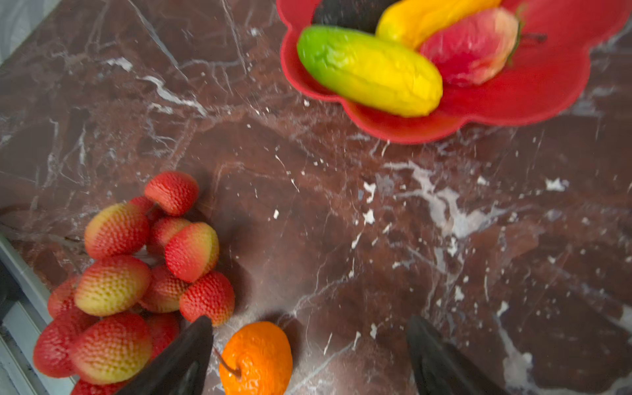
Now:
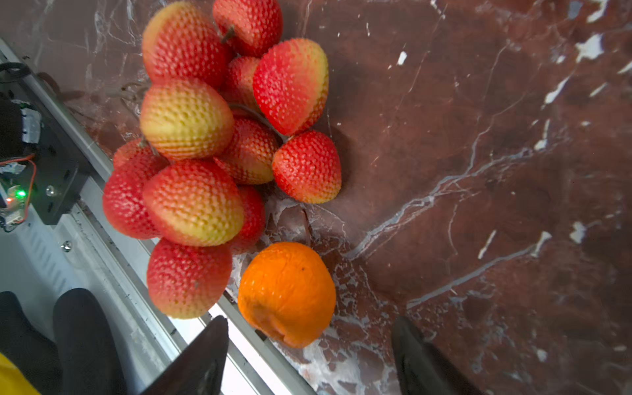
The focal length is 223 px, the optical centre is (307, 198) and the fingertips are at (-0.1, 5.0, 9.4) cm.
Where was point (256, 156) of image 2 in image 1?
[168, 295]
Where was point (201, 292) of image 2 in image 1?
out of view
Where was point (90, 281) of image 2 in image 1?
out of view
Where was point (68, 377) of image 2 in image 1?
out of view
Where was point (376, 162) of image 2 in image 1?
[261, 285]
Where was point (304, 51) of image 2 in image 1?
[196, 237]
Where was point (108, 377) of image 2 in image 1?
out of view
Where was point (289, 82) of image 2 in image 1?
[186, 257]
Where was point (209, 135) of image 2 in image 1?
[125, 301]
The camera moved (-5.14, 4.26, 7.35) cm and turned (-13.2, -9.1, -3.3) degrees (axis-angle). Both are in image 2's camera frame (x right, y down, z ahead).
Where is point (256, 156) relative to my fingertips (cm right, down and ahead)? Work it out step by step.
In image 1: (168, 295)
Lens distortion: small, but non-square pixels can throw off triangulation
Depth by eye ≈ 12.1 cm
Right of the camera ≈ -2.8 cm
Down from the camera ≈ -2.1 cm
Offset = (right, down, depth) - fingertips = (-2.8, -2.1, 12.1) - (-0.1, 5.0, 9.4) = (-2.7, -7.1, 2.7) cm
Between the fingers? no
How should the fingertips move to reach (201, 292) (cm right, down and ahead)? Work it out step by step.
In image 1: out of view, so can't triangulate
Depth by eye ≈ 10.0 cm
Right of the camera ≈ -4.8 cm
Down from the camera ≈ 3.9 cm
Offset = (right, down, depth) - fingertips = (-4.8, 3.9, 10.0) - (-0.1, 5.0, 9.4) = (-4.7, -1.1, 0.6) cm
Between the fingers? maybe
